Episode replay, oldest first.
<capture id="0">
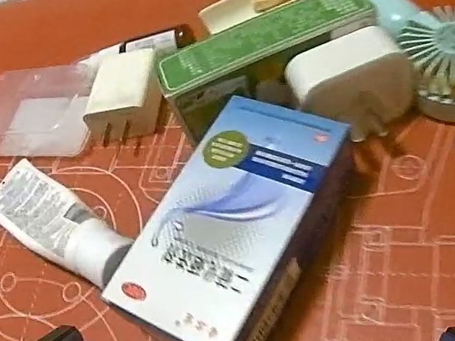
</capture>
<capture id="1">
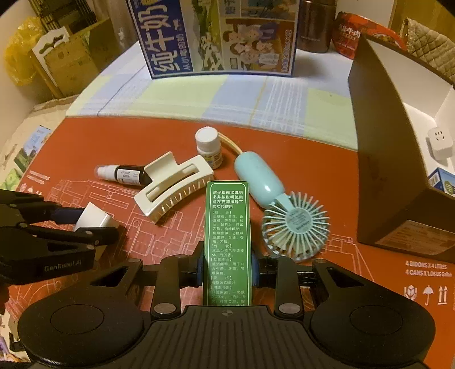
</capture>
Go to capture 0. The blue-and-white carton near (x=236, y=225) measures 7 cm across.
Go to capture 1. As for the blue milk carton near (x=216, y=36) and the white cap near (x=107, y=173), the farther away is the blue milk carton.
